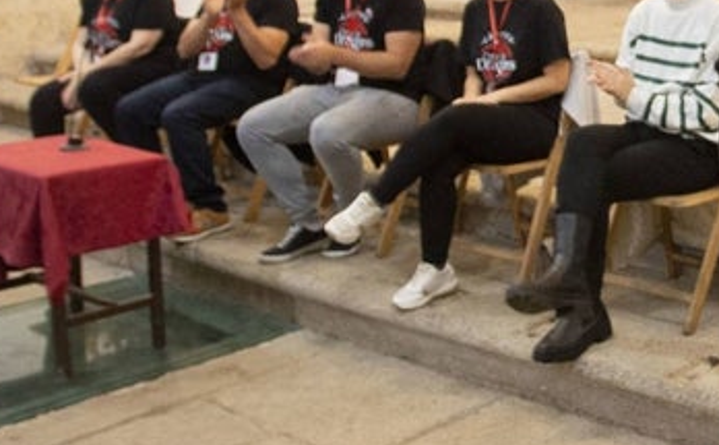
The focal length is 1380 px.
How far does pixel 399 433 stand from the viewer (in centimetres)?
378

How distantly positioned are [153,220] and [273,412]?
0.82 meters

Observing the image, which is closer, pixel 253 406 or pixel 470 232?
pixel 253 406

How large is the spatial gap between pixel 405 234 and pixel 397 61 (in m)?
0.77

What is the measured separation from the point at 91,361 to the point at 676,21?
208cm

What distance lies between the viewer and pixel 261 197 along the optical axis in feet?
18.0

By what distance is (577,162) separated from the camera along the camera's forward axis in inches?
154

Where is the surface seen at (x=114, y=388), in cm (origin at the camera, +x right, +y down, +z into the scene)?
(-74, 50, 419)

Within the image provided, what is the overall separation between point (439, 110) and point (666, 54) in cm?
104

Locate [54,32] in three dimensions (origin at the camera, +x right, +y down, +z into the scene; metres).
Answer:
(-1.84, -1.15, 8.33)

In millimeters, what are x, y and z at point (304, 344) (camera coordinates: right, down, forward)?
(-180, 401, 4558)

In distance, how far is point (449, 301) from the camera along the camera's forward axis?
14.4 feet

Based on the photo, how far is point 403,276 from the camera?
4.73m

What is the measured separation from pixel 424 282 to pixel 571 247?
0.66 metres

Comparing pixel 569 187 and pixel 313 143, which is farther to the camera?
pixel 313 143

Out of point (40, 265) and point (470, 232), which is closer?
point (40, 265)

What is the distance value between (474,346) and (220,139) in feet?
7.41

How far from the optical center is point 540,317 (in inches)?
165

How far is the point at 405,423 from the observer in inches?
152

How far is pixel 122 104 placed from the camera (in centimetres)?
554

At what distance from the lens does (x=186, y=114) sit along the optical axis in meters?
5.28
